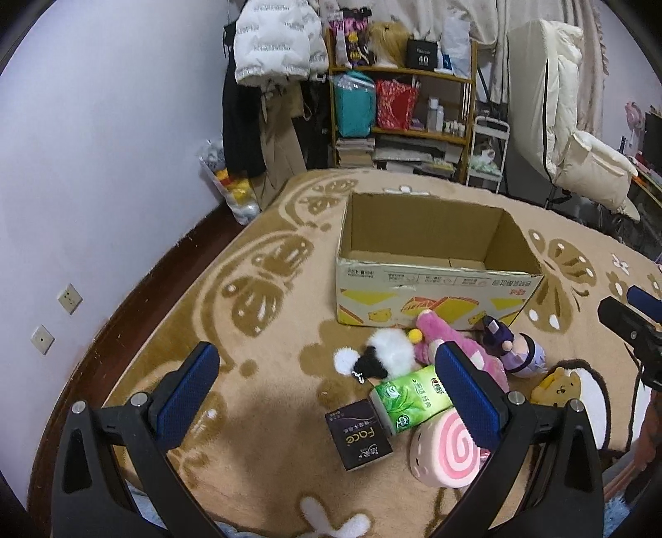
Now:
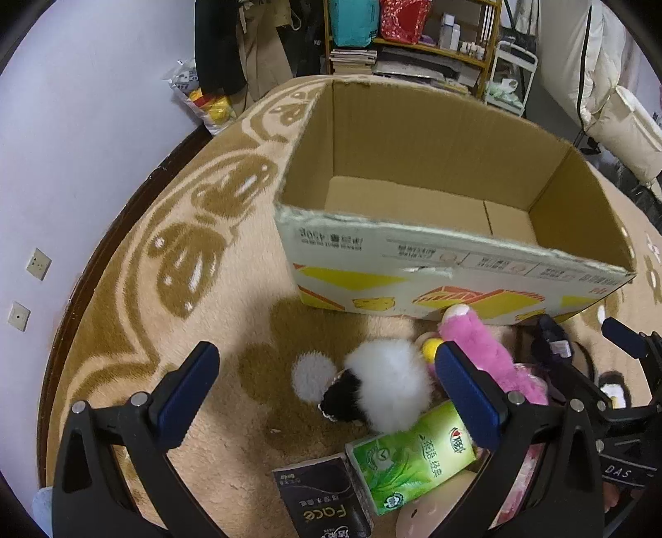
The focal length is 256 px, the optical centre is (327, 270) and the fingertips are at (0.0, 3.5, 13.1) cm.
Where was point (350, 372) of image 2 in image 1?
[369, 346]
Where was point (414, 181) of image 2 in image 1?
[401, 251]
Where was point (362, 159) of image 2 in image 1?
[369, 238]
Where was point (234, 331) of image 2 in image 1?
[294, 339]
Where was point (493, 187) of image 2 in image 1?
[455, 249]
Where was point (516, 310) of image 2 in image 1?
[465, 314]
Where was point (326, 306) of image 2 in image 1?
[352, 321]
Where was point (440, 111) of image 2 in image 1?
[416, 206]
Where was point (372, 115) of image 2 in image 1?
[375, 213]
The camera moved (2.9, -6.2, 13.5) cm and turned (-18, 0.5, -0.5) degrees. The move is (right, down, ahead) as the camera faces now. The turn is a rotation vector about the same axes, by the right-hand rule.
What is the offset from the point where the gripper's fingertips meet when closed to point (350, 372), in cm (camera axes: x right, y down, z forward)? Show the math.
Same point in image 1: (369, 346)
Lens distortion: small
Without the rotation = (369, 346) rotated by (18, -0.5, 0.5) degrees = (365, 264)
Parallax in y = 264 − 372 = -108 px
Pixels from centre = 264 − 270 = -6 px
Depth = (focal length × move down − pixels from centre × move ahead) / parallax = (256 × (-6.2) − (-6) × 13.5) / (-108) = (-1587.2 − (-81)) / (-108) = -1506.2 / (-108) = 13.9 cm
Right of the camera ≈ 1.3 cm
Down from the camera ≈ 5.9 cm
From the fingertips = (right, down, depth) − fingertips = (1.3, 5.9, 13.9) − (0.0, 3.5, 13.1) = (1.3, 2.4, 0.8) cm
Is that point where the fingertips would close? no
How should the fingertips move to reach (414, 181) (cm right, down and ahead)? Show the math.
Same point in image 1: (401, 251)
Lens distortion: too large to triangulate
Estimated depth ≈ 24.0 cm
Right of the camera ≈ 8.9 cm
Down from the camera ≈ -9.1 cm
From the fingertips = (right, down, depth) − fingertips = (8.9, -9.1, 24.0) − (0.0, 3.5, 13.1) = (8.9, -12.6, 10.9) cm
Is that point where the fingertips would close? no
